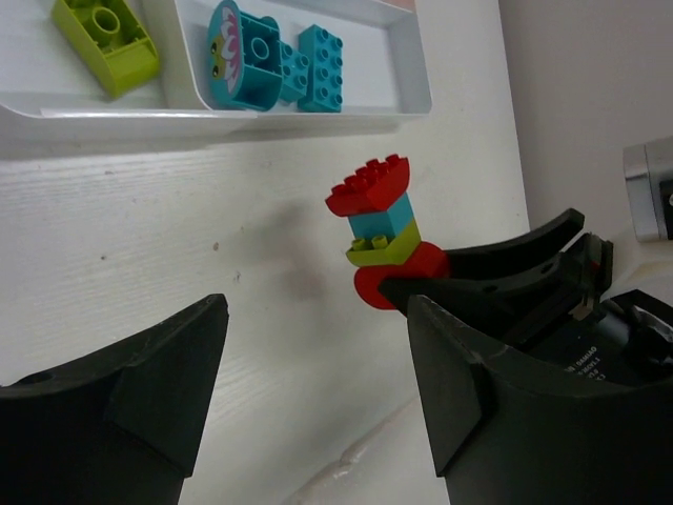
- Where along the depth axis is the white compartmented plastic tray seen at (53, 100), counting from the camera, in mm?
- The estimated depth of the white compartmented plastic tray from the camera is 213 millimeters.
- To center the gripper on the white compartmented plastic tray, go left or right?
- To grasp the white compartmented plastic tray, the jaws have to slide left.
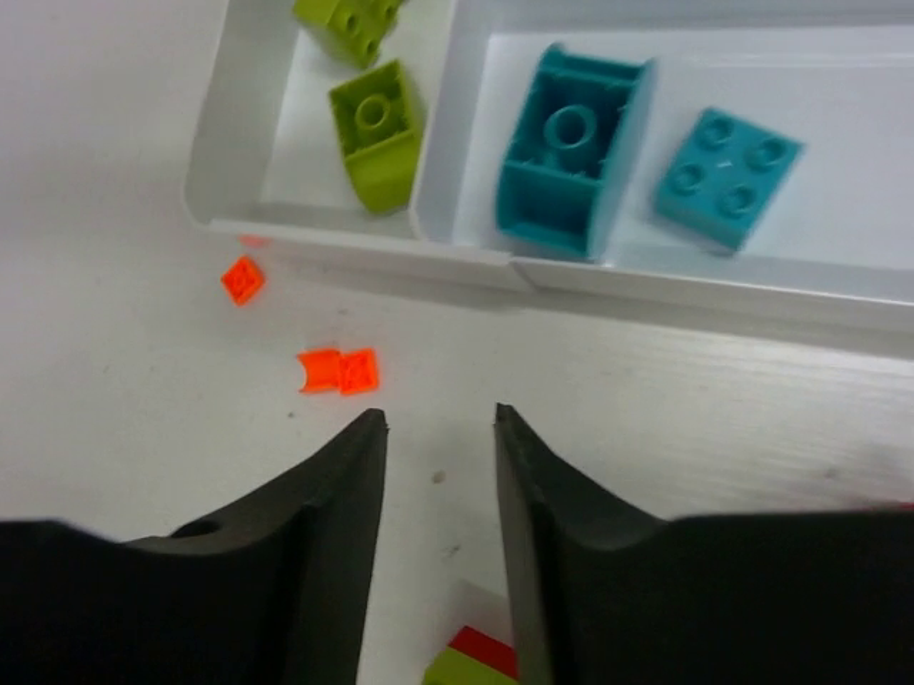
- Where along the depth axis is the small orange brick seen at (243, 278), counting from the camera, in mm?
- The estimated depth of the small orange brick seen at (243, 278) from the camera is 249 millimeters.
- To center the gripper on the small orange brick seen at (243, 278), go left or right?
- To grasp the small orange brick seen at (243, 278), the jaws have to slide left.
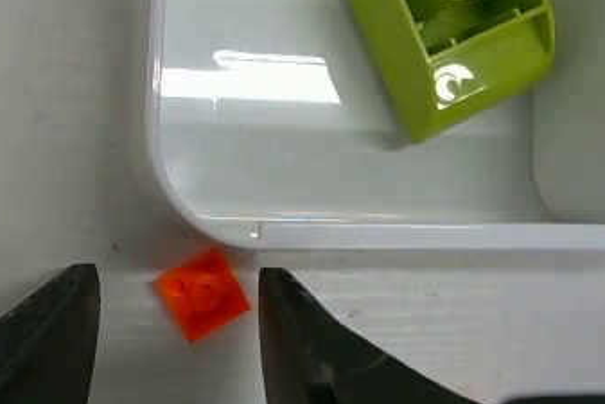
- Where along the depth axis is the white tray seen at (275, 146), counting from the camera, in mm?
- The estimated depth of the white tray seen at (275, 146) from the camera is 158 millimeters.
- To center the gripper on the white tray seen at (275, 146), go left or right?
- To grasp the white tray seen at (275, 146), the jaws have to slide right.
